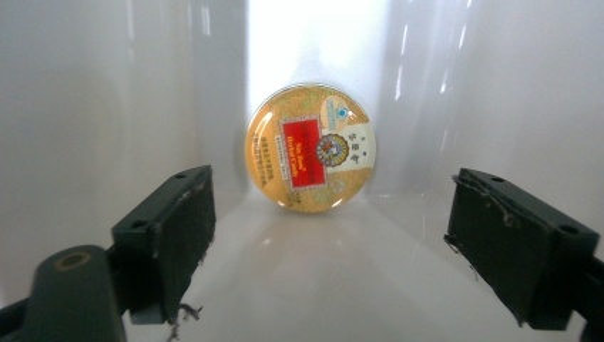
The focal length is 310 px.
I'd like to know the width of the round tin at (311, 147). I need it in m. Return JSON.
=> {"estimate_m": 0.068}
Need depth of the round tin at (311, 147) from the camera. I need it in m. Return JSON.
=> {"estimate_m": 0.162}
